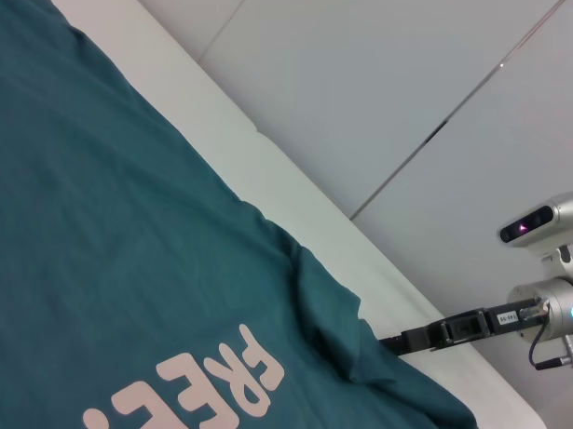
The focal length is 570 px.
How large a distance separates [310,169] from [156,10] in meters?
0.40

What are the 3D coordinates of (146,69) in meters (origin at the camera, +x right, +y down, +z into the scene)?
(-0.180, -0.187, 0.734)

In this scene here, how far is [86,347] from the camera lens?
288 millimetres

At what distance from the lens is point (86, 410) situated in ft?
0.85

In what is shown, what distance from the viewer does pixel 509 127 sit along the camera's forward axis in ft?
2.70

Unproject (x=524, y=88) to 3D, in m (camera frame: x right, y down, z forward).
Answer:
(0.335, -0.178, 0.810)

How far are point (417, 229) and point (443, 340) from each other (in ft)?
1.22

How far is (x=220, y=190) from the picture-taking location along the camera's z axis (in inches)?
22.40

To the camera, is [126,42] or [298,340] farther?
[126,42]

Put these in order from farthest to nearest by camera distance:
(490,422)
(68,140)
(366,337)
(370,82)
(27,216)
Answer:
(370,82), (490,422), (366,337), (68,140), (27,216)

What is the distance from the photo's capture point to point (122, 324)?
320 millimetres

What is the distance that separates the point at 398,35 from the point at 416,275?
0.37 m

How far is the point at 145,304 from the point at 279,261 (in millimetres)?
185

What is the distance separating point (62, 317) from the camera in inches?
11.56

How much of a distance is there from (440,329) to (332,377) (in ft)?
0.49

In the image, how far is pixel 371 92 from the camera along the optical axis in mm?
890

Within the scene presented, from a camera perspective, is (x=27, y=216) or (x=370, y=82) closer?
(x=27, y=216)

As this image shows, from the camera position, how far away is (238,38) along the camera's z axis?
962mm

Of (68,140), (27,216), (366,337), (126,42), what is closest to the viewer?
(27,216)

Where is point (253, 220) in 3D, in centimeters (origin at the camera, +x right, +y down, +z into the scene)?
(-3.2, 0.6, 55.5)

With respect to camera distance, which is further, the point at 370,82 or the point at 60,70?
the point at 370,82

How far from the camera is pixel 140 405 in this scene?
284 millimetres

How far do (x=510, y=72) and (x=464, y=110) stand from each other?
7.8 centimetres
